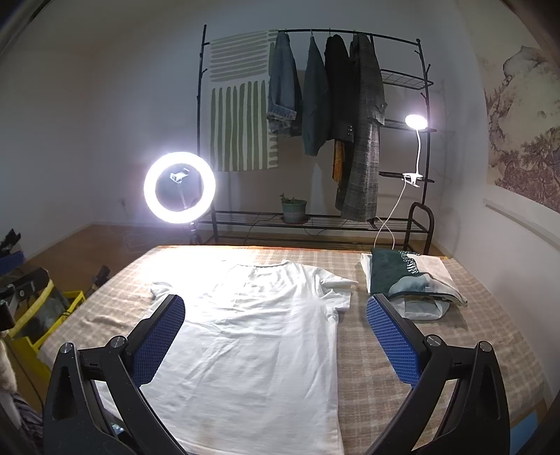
Question: Does the potted plant located at <292, 207> have to move farther from or closer to the camera to get to the dark green cloth located at <387, 264>? Return JSON.
Answer: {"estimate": "closer"}

Question: Moving the dark green cloth located at <387, 264> toward the potted plant located at <292, 207>: is that a move to the left or to the right in this view? Return JSON.
Answer: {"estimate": "left"}

Question: Is the potted plant located at <292, 207> too wide to go between the gripper's fingers at their full opening of 8cm? Return JSON.
Answer: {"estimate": true}

Question: Answer farther or closer: relative to the camera, which way must the dark green cloth located at <387, 264> move to reach the black metal rack located at <261, 218>? Return JSON.
Answer: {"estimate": "farther"}

Question: With respect to the black metal rack located at <261, 218>, where is the white cloth located at <245, 378> in depth from the camera: farther or closer? Return JSON.
Answer: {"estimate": "closer"}

Question: Across the image, toward the black metal rack located at <261, 218>, which way does the dark green cloth located at <387, 264> need to go? Left or right? Return JSON.
Answer: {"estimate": "left"}

Question: Which horizontal direction does the white cloth located at <245, 378> take toward the dark green cloth located at <387, 264> in this image, right or left? Return JSON.
Answer: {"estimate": "right"}

Question: To drag the potted plant located at <292, 207> across to the white cloth located at <245, 378>, does it go up or down in the image? Return JSON.
Answer: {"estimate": "down"}

